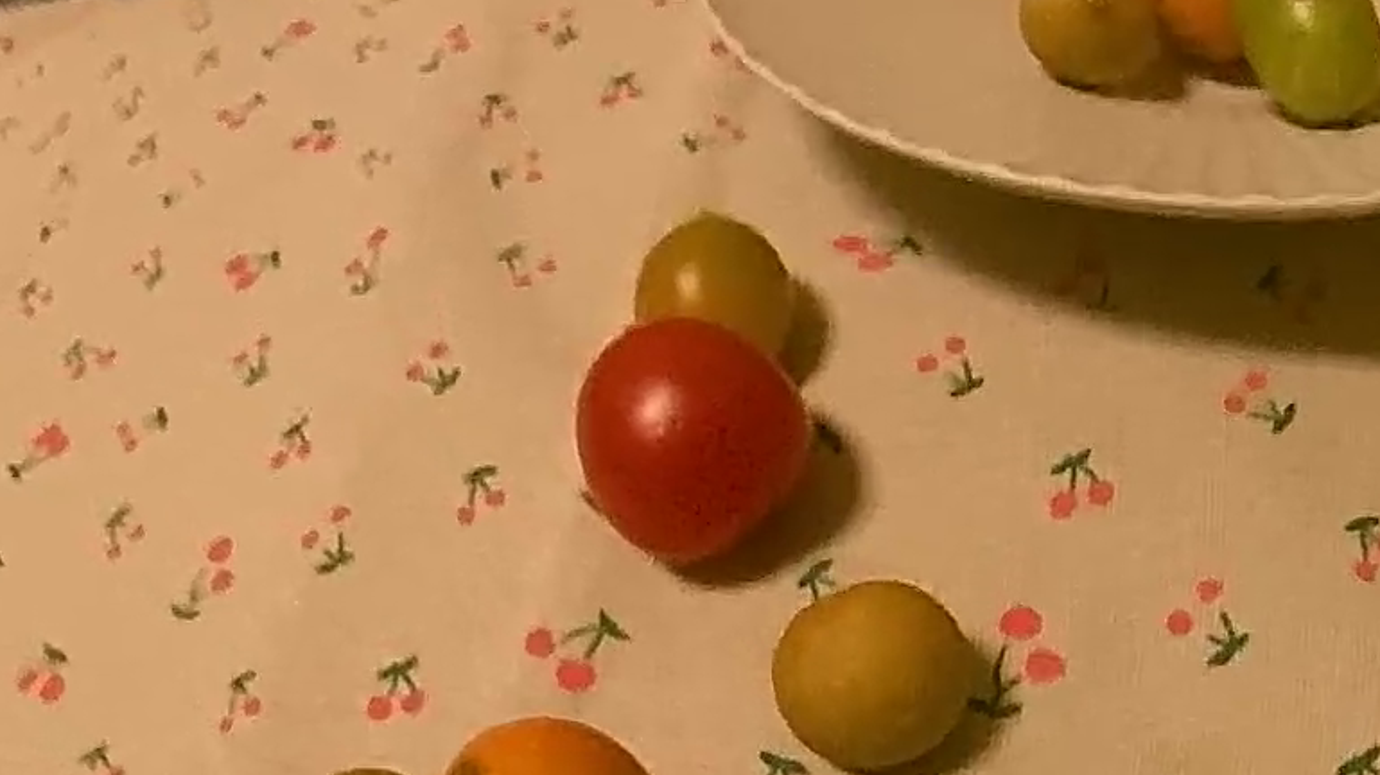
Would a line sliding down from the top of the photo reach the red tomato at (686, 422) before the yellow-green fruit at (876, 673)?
yes

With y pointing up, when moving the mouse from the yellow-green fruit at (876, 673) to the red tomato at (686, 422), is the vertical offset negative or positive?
positive

